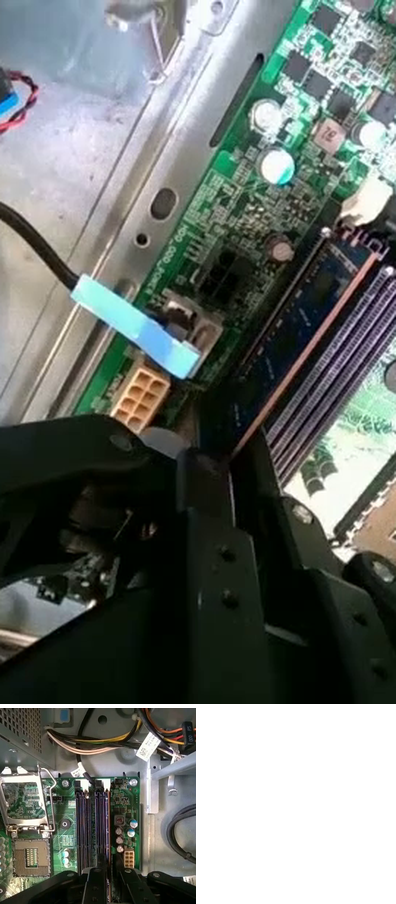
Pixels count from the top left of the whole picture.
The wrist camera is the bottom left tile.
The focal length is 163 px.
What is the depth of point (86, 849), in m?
0.17
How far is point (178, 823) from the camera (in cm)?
19.0
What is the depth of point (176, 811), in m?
0.19
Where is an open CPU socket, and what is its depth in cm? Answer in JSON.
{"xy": [30, 856], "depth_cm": 17.9}
